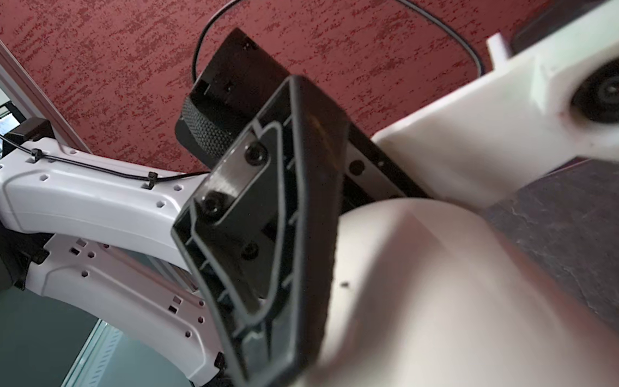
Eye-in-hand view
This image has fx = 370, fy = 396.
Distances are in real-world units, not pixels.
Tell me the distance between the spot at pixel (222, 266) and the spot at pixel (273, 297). approx 0.028 metres
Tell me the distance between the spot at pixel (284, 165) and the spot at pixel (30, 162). approx 0.279 metres
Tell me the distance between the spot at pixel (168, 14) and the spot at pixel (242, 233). approx 0.497 metres
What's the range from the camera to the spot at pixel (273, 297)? I'd say 0.068 metres.
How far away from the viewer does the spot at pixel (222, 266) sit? I'd say 0.091 metres.
